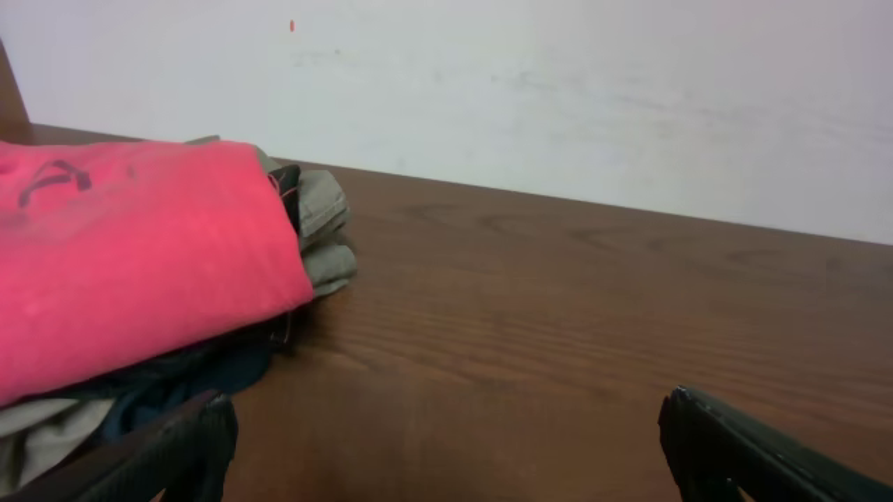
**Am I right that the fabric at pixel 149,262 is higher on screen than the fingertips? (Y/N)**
Y

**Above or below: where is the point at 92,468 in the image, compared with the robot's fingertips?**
below

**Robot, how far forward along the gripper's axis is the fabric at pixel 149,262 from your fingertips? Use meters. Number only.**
0.11

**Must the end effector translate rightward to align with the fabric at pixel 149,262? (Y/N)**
N

